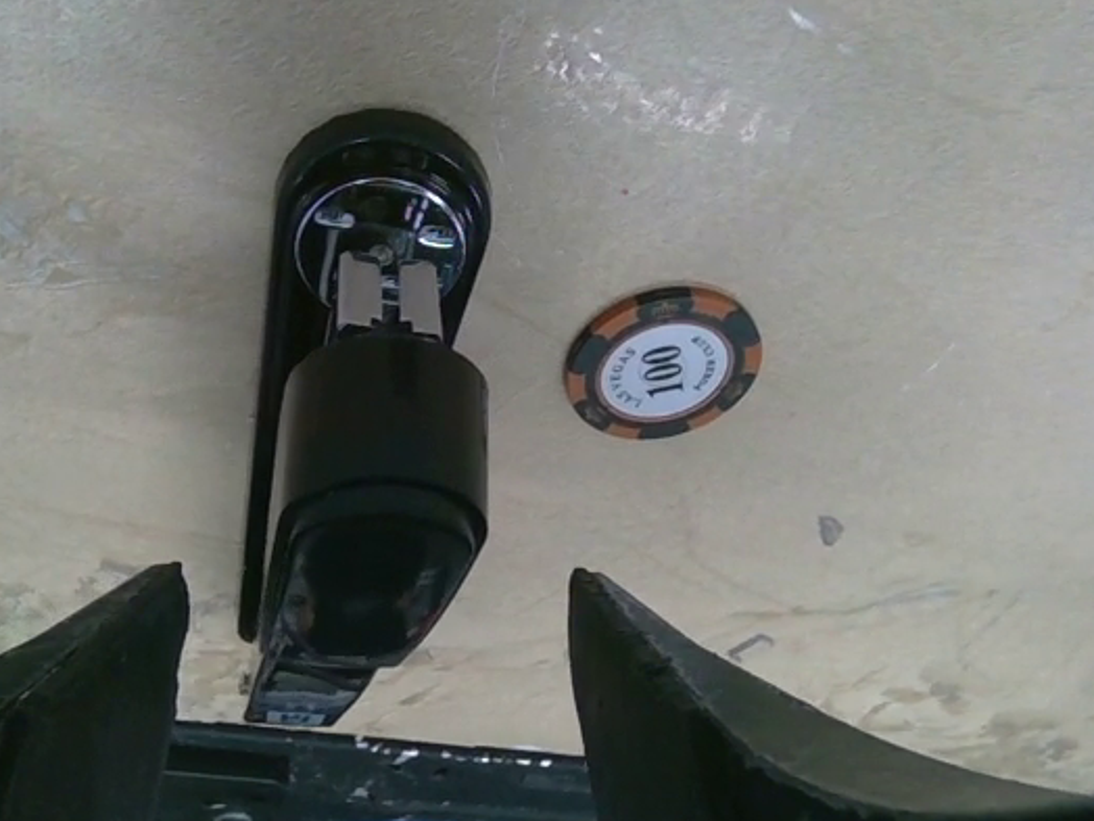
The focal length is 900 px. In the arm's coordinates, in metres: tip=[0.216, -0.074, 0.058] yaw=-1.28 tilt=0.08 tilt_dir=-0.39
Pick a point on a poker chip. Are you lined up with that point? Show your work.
Poker chip: at (667, 352)
Going straight down, the gripper lands at: (377, 585)
Gap right in the picture ≈ 0.060 m
Gap up in the picture ≈ 0.008 m
Picture right, in the arm's axes = (cos(yaw), sin(yaw)) = (cos(-1.28), sin(-1.28)) = (0.287, -0.958)
Picture up, in the arm's axes = (-sin(yaw), cos(yaw)) = (0.958, 0.287)
Move = gap right * picture right + gap up * picture up = 0.060 * (0.287, -0.958) + 0.008 * (0.958, 0.287) = (0.025, -0.055) m
Target = tip + move = (0.216, -0.074) + (0.025, -0.055) = (0.241, -0.129) m
Distance to move = sqrt(0.025^2 + (-0.055)^2) = 0.060 m
Lined up (within 0.02 m)? 0.060 >= 0.02, so no
